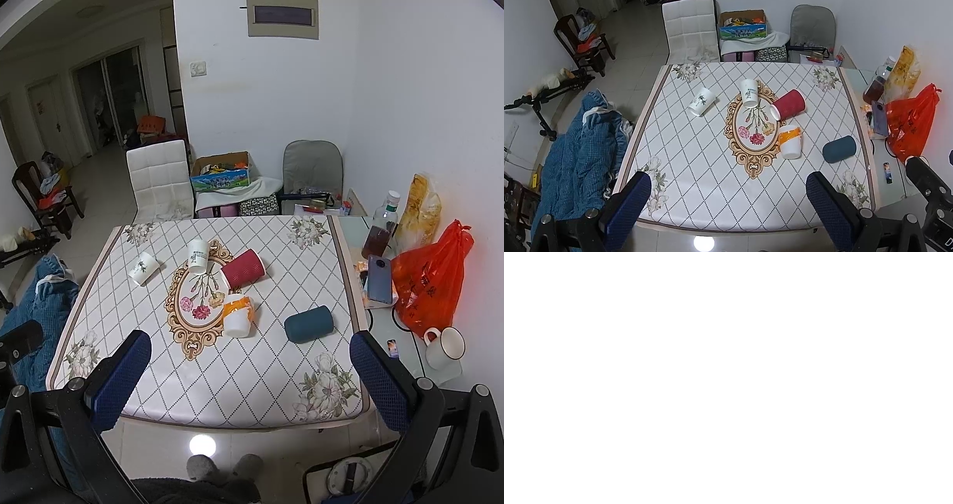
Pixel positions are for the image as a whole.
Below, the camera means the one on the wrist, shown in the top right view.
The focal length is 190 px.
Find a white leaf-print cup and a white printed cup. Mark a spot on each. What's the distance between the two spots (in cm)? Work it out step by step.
White leaf-print cup: at (703, 102), depth: about 64.9 cm
White printed cup: at (748, 93), depth: about 65.1 cm
Difference across the image: about 16.0 cm
Depth difference = 65.1 - 64.9 = 0.2 cm
Straight-line distance = sqrt(difference across the image^2 + depth difference^2) = sqrt(16.0^2 + 0.2^2) = 16.0 cm
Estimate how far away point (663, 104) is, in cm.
72.4
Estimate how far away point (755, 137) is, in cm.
61.2
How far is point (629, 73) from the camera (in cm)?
201.5
